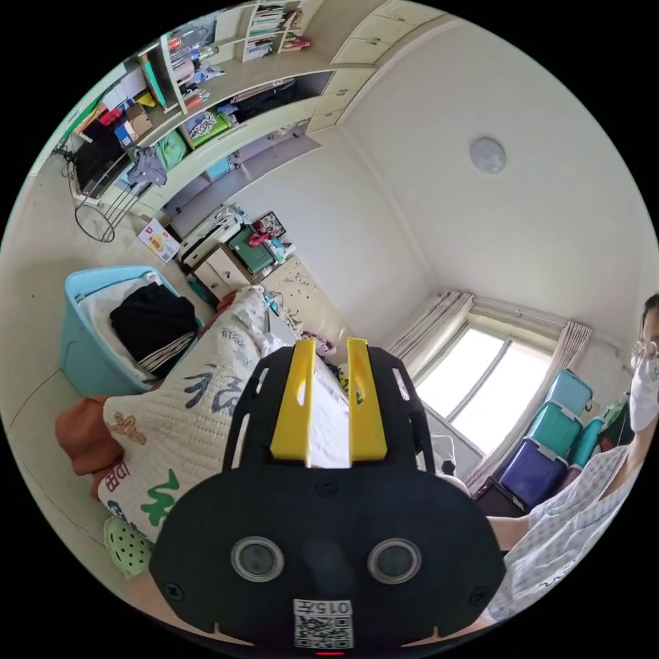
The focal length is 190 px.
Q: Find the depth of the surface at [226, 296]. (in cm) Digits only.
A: 159.7
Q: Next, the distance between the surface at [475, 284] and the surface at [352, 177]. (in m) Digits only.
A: 2.382
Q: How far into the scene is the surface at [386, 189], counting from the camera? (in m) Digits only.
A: 2.280
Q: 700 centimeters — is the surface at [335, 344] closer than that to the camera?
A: yep
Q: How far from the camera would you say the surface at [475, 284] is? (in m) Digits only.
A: 2.391
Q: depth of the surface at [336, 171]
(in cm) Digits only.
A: 205.9
